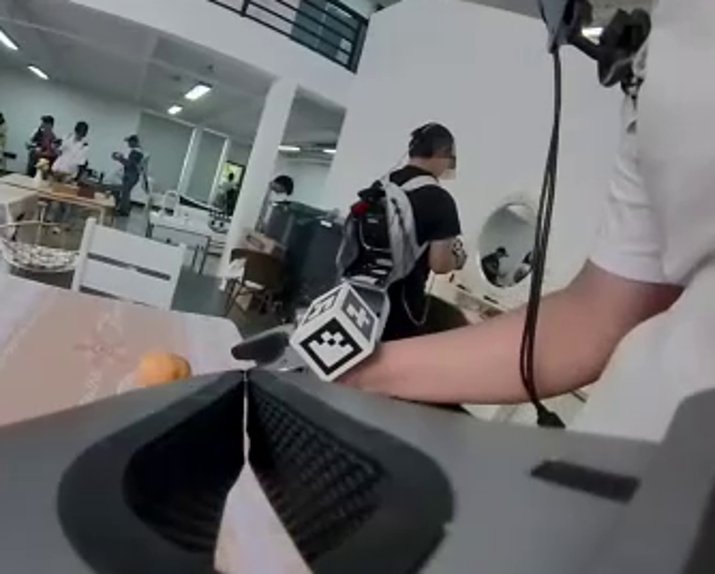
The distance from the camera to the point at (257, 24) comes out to 255.3 cm.
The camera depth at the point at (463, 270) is 251.5 cm.
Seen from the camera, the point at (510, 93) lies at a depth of 230.9 cm.
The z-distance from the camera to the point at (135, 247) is 91.8 cm.
